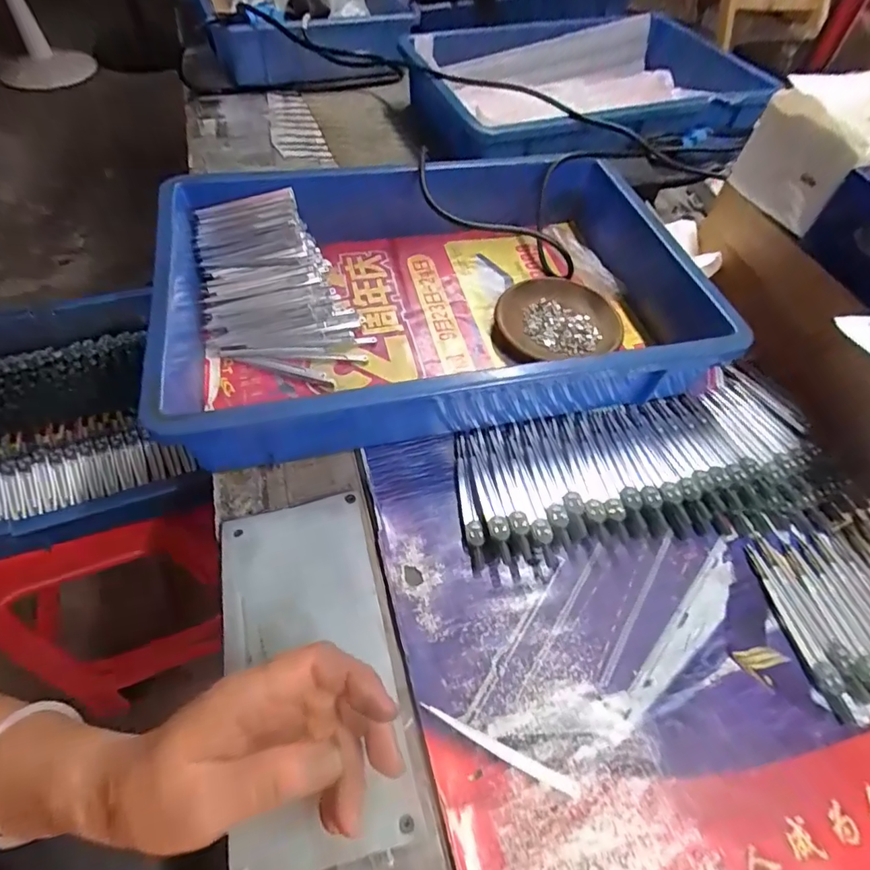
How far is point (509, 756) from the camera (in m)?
0.285
